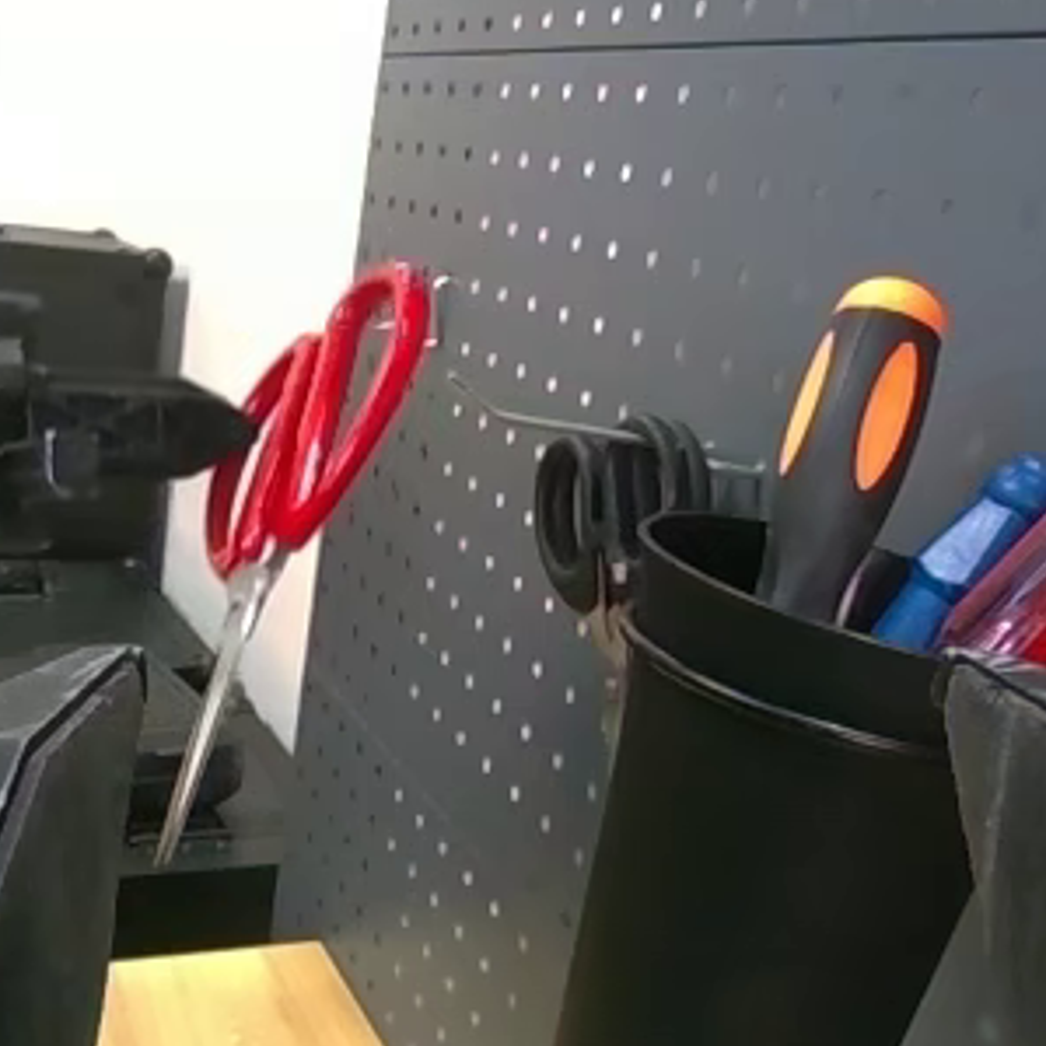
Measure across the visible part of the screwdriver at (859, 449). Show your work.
Physical size ≈ 2.4 cm
Edge pixels: (787, 425), (906, 465)
Apparent size = √((906 − 787)² + (465 − 425)²) = 126 px
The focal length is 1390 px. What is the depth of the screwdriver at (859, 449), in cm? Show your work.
Distance = focal length × physical size ÷ apparent size = 1390 × 2.4 ÷ 126 = 26.5 cm
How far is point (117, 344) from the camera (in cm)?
152.5
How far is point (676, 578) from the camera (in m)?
0.236
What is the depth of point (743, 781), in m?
0.229
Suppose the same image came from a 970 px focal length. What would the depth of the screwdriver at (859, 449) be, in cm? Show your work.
Distance = focal length × physical size ÷ apparent size = 970 × 2.4 ÷ 126 = 18.5 cm
